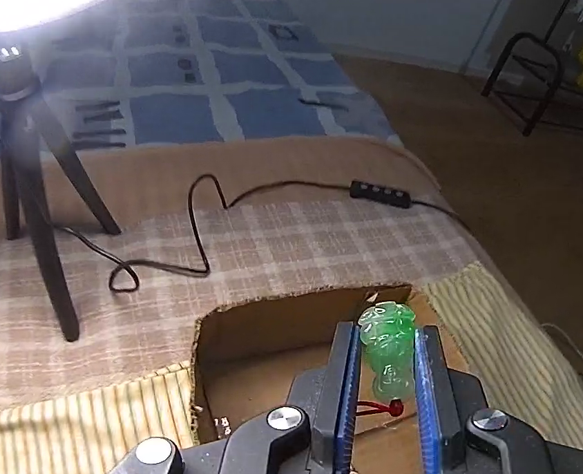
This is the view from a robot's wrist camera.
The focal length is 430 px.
I want to know how far the surface at (205, 319) is from the camera. (Unit: centimetres) -> 25.4 cm
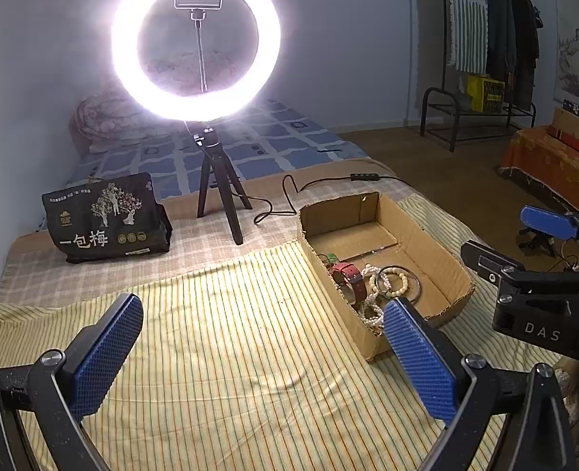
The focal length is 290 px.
I want to know how far the surface at (464, 248) is from the camera. (Unit: centimetres) -> 17.5 cm
